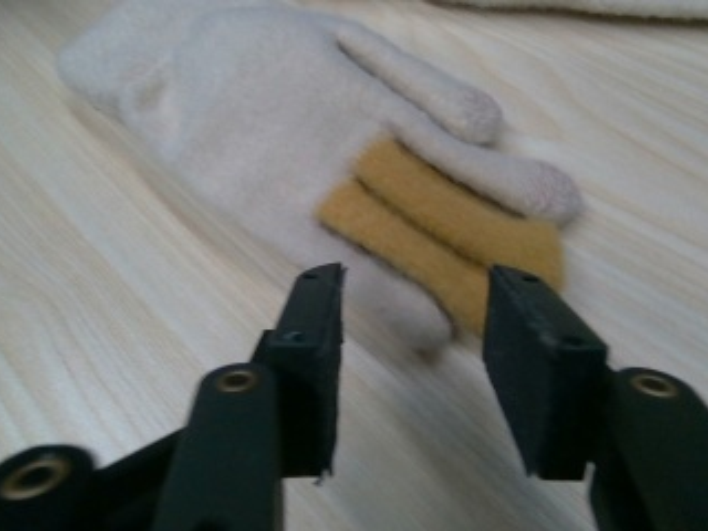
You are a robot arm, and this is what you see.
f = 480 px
How far would I have to move to get from the glove at <262, 122> to the spot at pixel <682, 259> in a straight line? Roughly is fine. Answer: 13cm
The smooth wooden table at <29, 332> is how far from the camera? Roughly is fine. Answer: 15cm
How far is the smooth wooden table at <29, 332> from the spot at pixel <563, 100>? Roughly is fine. Answer: 20cm
What's the camera depth reading for the spot at pixel <377, 439>? Roughly is fine. Answer: 13cm
how far away is the glove at <262, 122> from the camera in this shot
Roughly is fine. Answer: 15cm
